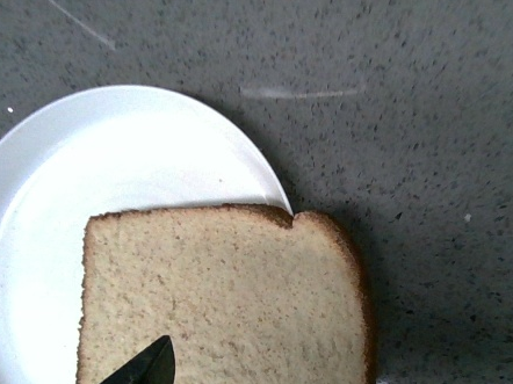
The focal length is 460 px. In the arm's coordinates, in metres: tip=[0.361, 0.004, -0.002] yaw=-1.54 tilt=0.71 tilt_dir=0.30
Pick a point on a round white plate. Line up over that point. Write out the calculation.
Round white plate: at (115, 147)
Spot straight below the gripper: (380, 338)
Offset right in the picture ≈ -0.131 m
Offset up in the picture ≈ 0.088 m
Picture right, in the arm's axes = (cos(yaw), sin(yaw)) = (cos(-1.54), sin(-1.54)) = (0.031, -1.000)
Picture up, in the arm's axes = (-sin(yaw), cos(yaw)) = (1.000, 0.031)
Move = offset right × picture right + offset up × picture up = -0.131 × (0.031, -1.000) + 0.088 × (1.000, 0.031) = (0.084, 0.134) m
Target = tip + move = (0.361, 0.004) + (0.084, 0.134) = (0.445, 0.138) m
Distance to move = √(0.084² + 0.134²) = 0.158 m
Lined up already (within 0.02 m)? 0.158 ≥ 0.02, so no
